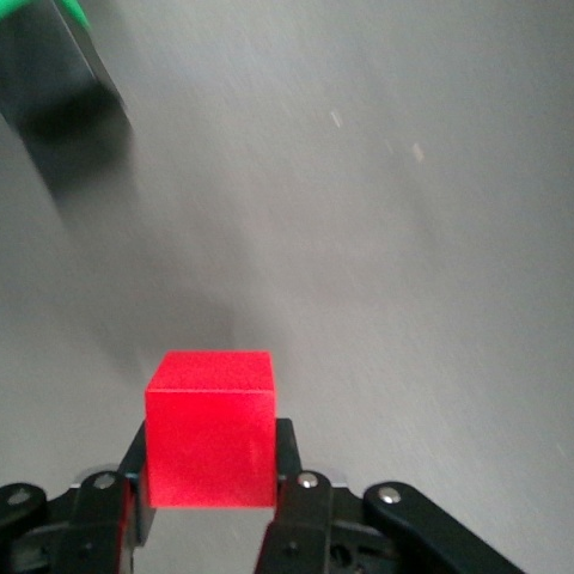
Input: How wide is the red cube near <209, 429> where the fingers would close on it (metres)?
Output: 0.036 metres.
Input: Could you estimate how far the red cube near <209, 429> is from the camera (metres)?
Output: 0.125 metres.
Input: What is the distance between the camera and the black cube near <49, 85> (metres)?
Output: 0.142 metres.
